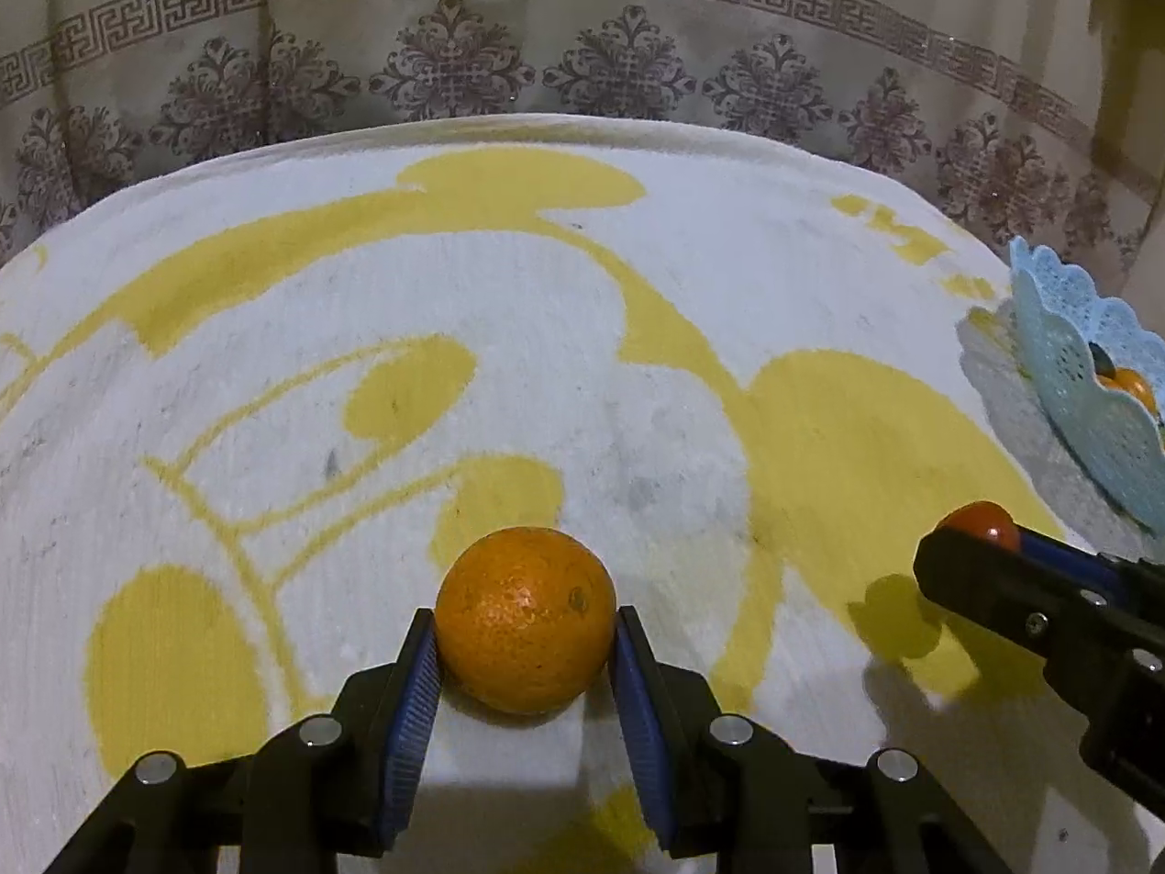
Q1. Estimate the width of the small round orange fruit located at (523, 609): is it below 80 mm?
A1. yep

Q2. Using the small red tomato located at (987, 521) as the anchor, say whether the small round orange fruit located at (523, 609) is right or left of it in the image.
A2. left

